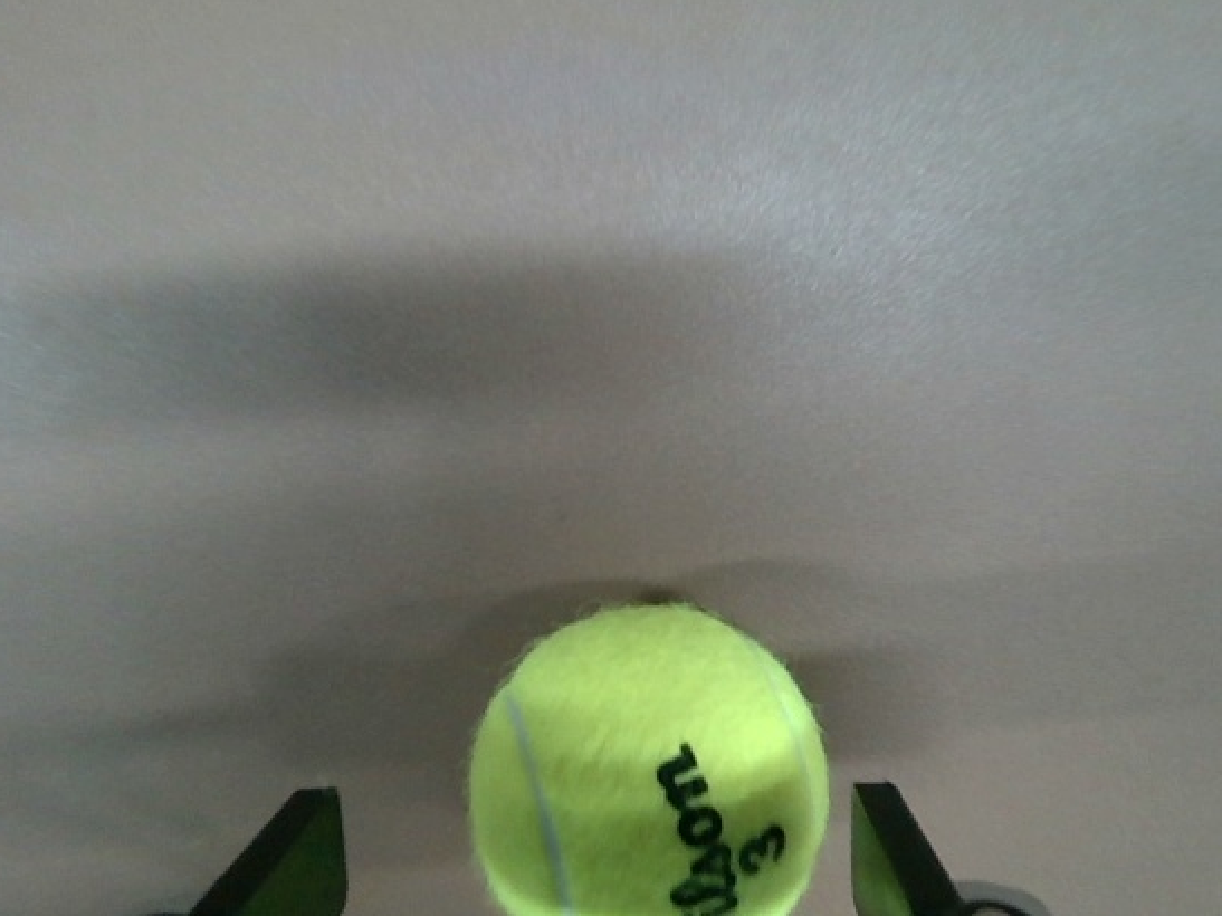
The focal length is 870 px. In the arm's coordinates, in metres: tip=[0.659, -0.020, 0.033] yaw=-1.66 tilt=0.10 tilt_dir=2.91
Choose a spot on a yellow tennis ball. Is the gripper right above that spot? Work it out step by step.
Yellow tennis ball: at (651, 789)
Going straight down, the gripper lands at: (598, 805)
Gap right in the picture ≈ 0.011 m
Gap up in the picture ≈ 0.017 m
Picture right, in the arm's axes = (cos(yaw), sin(yaw)) = (cos(-1.66), sin(-1.66)) = (-0.089, -0.996)
Picture up, in the arm's axes = (-sin(yaw), cos(yaw)) = (0.996, -0.089)
Move = gap right × picture right + gap up × picture up = 0.011 × (-0.089, -0.996) + 0.017 × (0.996, -0.089) = (0.016, -0.012) m
Goal = tip + move = (0.659, -0.020) + (0.016, -0.012) = (0.675, -0.032) m
Distance to move = √(0.016² + (-0.012)²) = 0.02000 m
Lined up (within 0.02 m)? 0.02000 ≥ 0.02, so no
